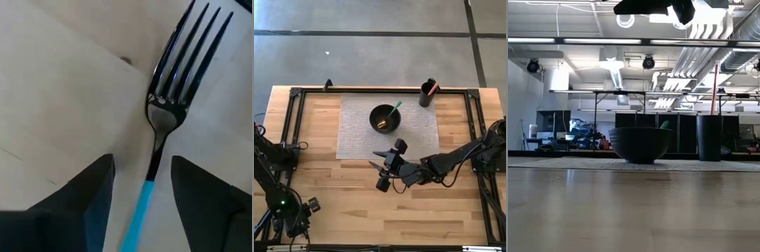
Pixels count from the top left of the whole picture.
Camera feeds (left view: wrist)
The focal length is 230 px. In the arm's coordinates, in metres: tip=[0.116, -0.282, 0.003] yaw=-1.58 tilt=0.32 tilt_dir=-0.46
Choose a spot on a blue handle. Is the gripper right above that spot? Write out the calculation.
Blue handle: at (138, 212)
Spot straight below the gripper: (142, 162)
Error right in the image ≈ -0.002 m
Error up in the image ≈ -0.028 m
Image right, in the arm's axes = (cos(yaw), sin(yaw)) = (cos(-1.58), sin(-1.58)) = (-0.009, -1.000)
Image up, in the arm's axes = (-sin(yaw), cos(yaw)) = (1.000, -0.009)
Move = error right * image right + error up * image up = -0.002 * (-0.009, -1.000) + (-0.028) * (1.000, -0.009) = (-0.028, 0.002) m
Target = tip + move = (0.116, -0.282) + (-0.028, 0.002) = (0.088, -0.280) m
Length of the move = sqrt((-0.028)^2 + 0.002^2) = 0.028 m
Lined up (within 0.02 m)? 0.028 >= 0.02, so no
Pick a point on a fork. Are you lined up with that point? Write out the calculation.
Fork: at (169, 92)
Spot straight below the gripper: (142, 162)
Error right in the image ≈ 0.014 m
Error up in the image ≈ 0.037 m
Image right, in the arm's axes = (cos(yaw), sin(yaw)) = (cos(-1.58), sin(-1.58)) = (-0.009, -1.000)
Image up, in the arm's axes = (-sin(yaw), cos(yaw)) = (1.000, -0.009)
Move = error right * image right + error up * image up = 0.014 * (-0.009, -1.000) + 0.037 * (1.000, -0.009) = (0.037, -0.014) m
Target = tip + move = (0.116, -0.282) + (0.037, -0.014) = (0.153, -0.296) m
Length of the move = sqrt(0.037^2 + (-0.014)^2) = 0.040 m
Lined up (within 0.02 m)? 0.040 >= 0.02, so no
